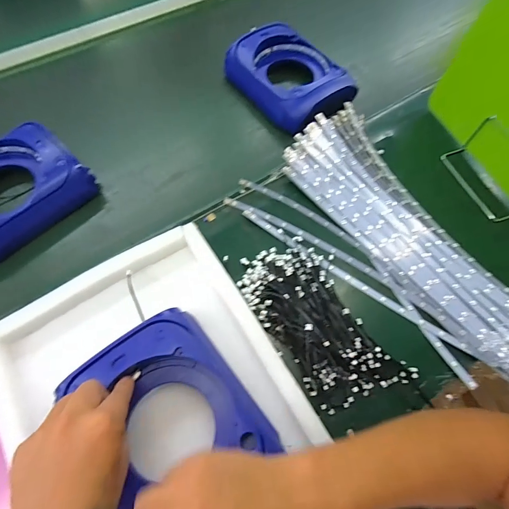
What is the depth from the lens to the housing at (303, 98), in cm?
61.0
